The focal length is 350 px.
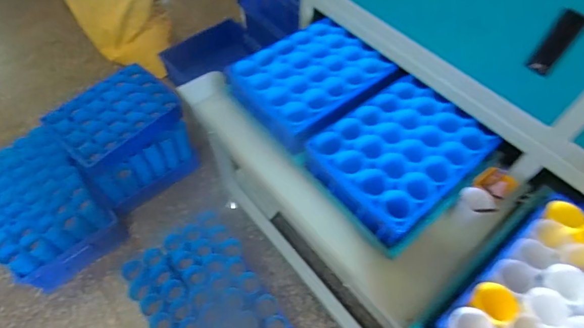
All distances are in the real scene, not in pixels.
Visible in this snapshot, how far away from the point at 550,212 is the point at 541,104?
211 millimetres

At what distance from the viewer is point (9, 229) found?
1174 mm

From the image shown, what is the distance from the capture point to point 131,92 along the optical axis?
1.369m

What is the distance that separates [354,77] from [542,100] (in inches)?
15.98

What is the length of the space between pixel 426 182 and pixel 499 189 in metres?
0.198

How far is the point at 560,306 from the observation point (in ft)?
1.904

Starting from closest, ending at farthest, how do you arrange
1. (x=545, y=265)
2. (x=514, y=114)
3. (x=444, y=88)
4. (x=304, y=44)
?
(x=545, y=265), (x=514, y=114), (x=444, y=88), (x=304, y=44)

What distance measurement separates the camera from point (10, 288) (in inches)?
50.23

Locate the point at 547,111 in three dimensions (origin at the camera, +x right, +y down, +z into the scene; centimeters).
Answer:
(48.4, -10.0, 67.1)

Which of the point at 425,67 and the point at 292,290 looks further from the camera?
the point at 292,290

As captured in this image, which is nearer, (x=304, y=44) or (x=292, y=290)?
(x=304, y=44)

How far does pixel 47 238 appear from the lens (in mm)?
1190

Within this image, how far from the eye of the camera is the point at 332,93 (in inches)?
34.37

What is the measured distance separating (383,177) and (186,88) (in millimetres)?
602

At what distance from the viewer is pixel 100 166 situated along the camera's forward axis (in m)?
1.228

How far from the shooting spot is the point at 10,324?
1.224 m

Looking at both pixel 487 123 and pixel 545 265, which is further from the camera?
pixel 487 123

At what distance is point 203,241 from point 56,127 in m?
0.673

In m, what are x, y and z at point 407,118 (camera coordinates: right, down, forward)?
(0.268, -0.105, 0.821)

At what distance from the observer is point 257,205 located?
122.7 cm

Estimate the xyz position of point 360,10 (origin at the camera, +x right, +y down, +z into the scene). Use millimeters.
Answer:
(176, -396, 913)

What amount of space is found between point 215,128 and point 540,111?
0.820 m

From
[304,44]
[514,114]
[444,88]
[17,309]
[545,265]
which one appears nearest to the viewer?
[545,265]
